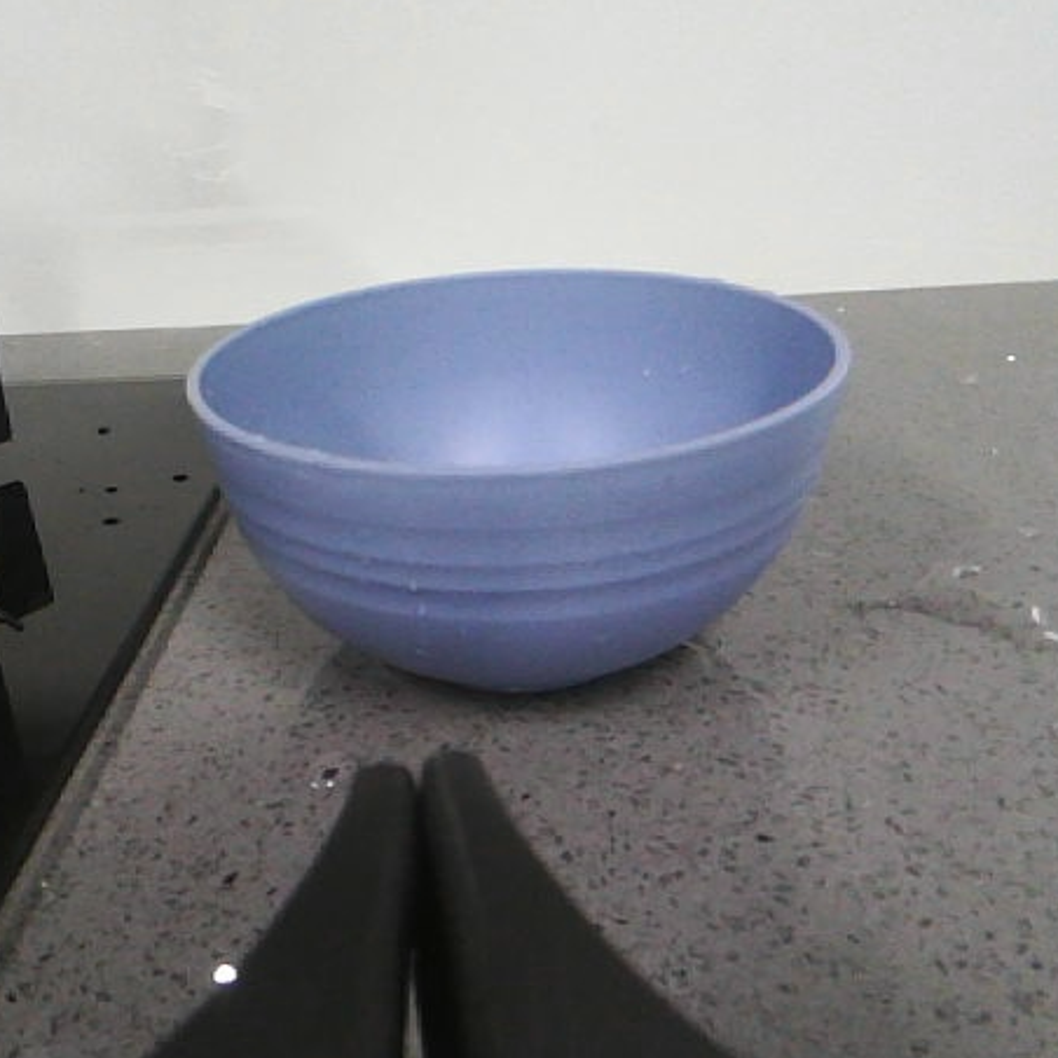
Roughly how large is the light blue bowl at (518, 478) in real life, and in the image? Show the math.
True span ≈ 12.3 cm
Edge pixels: (221, 481), (813, 481)
Apparent span = 813 − 221 = 592 px
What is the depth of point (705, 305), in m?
0.309
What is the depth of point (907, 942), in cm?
19.8
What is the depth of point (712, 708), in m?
0.261
